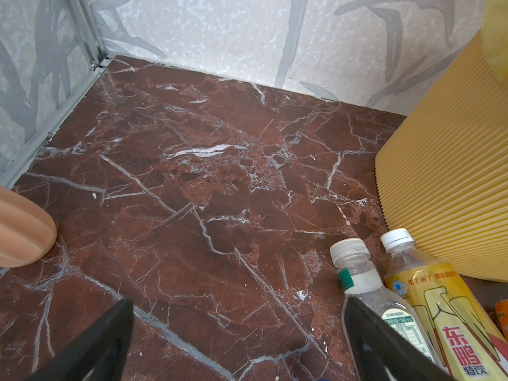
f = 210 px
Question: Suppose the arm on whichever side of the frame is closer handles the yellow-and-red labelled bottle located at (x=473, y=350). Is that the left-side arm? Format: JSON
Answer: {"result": "no"}

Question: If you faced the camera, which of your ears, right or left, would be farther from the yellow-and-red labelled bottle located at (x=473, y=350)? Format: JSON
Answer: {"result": "right"}

